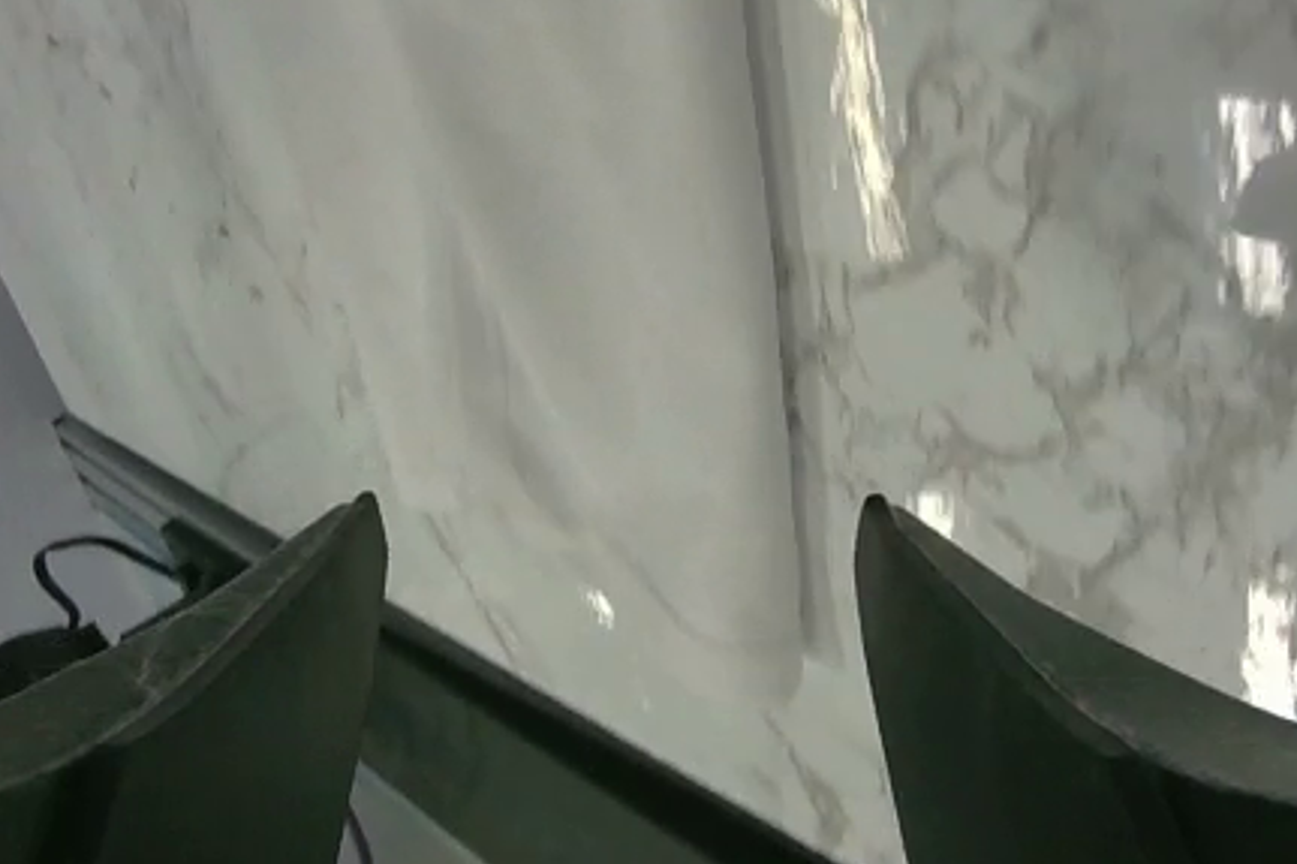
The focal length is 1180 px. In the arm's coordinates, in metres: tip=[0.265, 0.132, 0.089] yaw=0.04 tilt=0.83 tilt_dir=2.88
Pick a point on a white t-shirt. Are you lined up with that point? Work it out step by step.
White t-shirt: pixel (489, 88)
Spot straight below the gripper: (968, 283)
Error right in the image: about -0.124 m
Error up in the image: about -0.005 m (as if seen from straight overhead; perspective puts the point's pixel above the landing spot)
Image right, in the arm's axes = (cos(yaw), sin(yaw)) = (cos(0.04), sin(0.04)) = (0.999, 0.040)
Image up, in the arm's axes = (-sin(yaw), cos(yaw)) = (-0.040, 0.999)
Move = error right * image right + error up * image up = -0.124 * (0.999, 0.040) + (-0.005) * (-0.040, 0.999) = (-0.124, -0.010) m
Goal = tip + move = (0.265, 0.132) + (-0.124, -0.010) = (0.141, 0.122) m
Distance to move = sqrt((-0.124)^2 + (-0.010)^2) = 0.124 m
Lined up (within 0.02 m)? 0.124 >= 0.02, so no
